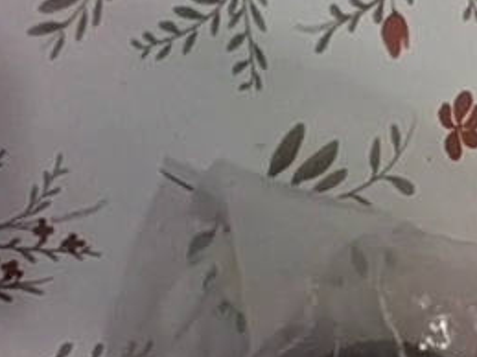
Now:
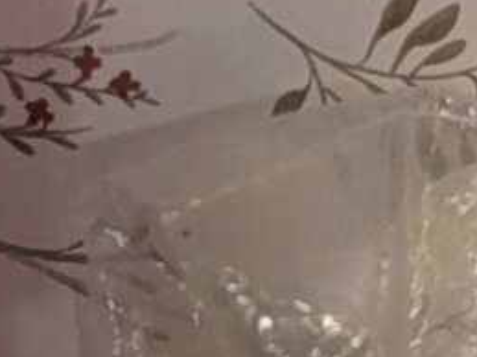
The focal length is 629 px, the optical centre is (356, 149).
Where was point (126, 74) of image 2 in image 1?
[73, 236]
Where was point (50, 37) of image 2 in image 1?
[13, 215]
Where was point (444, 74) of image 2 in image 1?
[330, 199]
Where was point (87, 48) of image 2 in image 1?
[41, 220]
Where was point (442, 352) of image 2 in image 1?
out of view
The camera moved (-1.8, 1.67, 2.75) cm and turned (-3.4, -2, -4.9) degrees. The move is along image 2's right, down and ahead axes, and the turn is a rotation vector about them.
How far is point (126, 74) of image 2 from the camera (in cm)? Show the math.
In image 1: (73, 236)
Lens distortion: too large to triangulate
Depth ≈ 8.8 cm
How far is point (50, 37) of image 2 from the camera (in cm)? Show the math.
In image 1: (13, 215)
Lens distortion: too large to triangulate
Depth ≈ 8.2 cm
